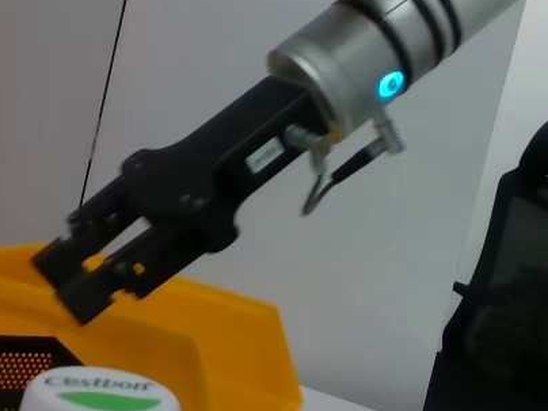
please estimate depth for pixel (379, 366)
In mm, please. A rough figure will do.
838 mm
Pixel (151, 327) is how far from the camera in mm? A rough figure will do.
455 mm
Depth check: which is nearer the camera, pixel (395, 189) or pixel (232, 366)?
pixel (232, 366)
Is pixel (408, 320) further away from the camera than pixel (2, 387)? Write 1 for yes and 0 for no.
1
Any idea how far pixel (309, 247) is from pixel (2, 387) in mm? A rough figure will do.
455 mm
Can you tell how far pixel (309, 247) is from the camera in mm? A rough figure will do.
846 mm
